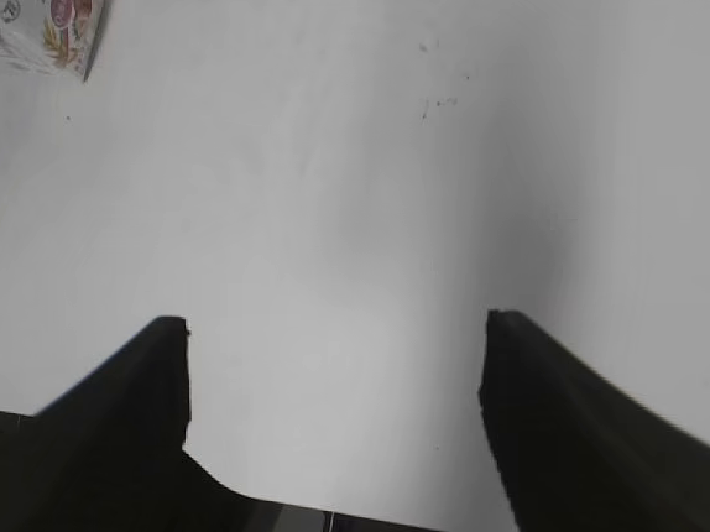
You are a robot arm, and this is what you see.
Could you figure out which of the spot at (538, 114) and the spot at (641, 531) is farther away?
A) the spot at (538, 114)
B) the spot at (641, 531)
A) the spot at (538, 114)
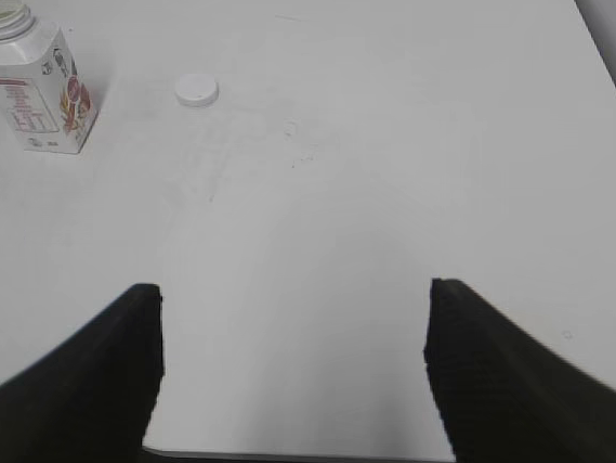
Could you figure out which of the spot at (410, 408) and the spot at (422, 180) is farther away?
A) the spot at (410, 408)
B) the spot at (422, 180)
B) the spot at (422, 180)
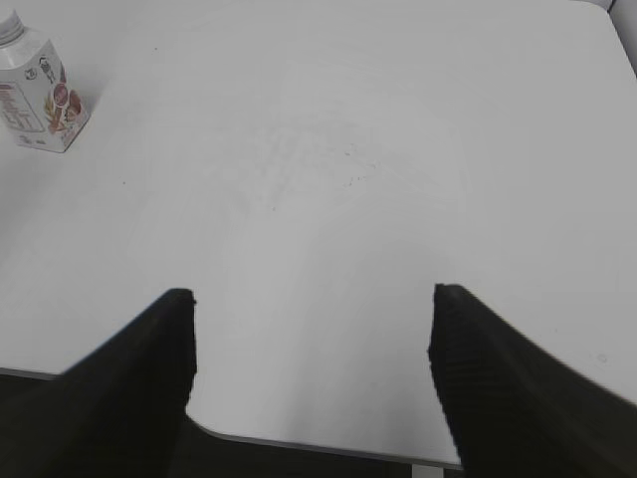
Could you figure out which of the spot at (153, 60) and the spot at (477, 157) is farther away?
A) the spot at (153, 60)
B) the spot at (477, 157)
A) the spot at (153, 60)
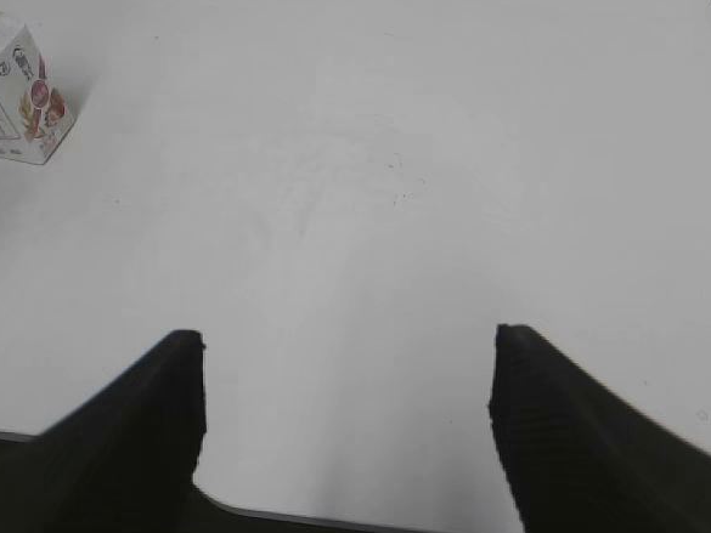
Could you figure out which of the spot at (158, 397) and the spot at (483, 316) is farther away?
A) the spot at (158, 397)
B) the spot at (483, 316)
B) the spot at (483, 316)
